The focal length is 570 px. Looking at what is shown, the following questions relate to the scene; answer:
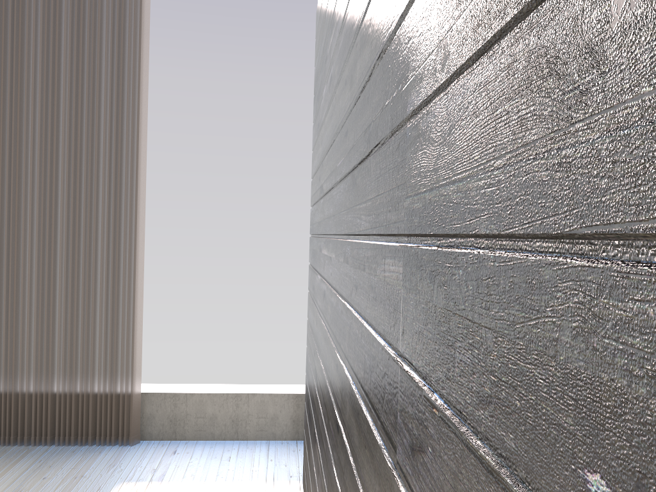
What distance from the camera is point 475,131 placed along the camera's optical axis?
390 mm

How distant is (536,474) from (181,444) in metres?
3.04

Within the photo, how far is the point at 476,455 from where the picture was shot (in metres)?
0.37

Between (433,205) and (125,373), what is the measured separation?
2.85 metres

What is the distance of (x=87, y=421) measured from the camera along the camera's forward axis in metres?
2.98

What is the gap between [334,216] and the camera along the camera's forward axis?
4.65ft

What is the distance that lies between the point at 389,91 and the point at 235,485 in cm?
230

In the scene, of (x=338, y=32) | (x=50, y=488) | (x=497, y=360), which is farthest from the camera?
(x=50, y=488)

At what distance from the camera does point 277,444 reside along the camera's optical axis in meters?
3.08

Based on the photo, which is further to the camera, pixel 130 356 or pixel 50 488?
pixel 130 356

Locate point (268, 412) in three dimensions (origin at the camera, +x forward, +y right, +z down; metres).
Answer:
(3.12, -0.33, 0.91)

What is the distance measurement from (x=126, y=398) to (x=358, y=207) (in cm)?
245

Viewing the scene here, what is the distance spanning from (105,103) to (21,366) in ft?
4.67

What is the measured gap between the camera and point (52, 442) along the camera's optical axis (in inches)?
117

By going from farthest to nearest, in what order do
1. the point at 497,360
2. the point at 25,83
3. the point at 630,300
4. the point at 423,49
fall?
the point at 25,83 > the point at 423,49 > the point at 497,360 > the point at 630,300

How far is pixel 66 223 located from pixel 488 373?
9.74 ft

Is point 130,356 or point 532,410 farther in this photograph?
point 130,356

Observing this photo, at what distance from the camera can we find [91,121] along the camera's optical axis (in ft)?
9.64

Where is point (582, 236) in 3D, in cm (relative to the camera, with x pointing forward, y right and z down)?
(25, 11, 0)

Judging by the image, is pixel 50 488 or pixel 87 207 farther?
pixel 87 207

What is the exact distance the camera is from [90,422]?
297 centimetres

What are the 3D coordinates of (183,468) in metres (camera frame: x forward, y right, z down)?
(2.73, -0.69, 1.07)

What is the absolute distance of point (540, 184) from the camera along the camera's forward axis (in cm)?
29
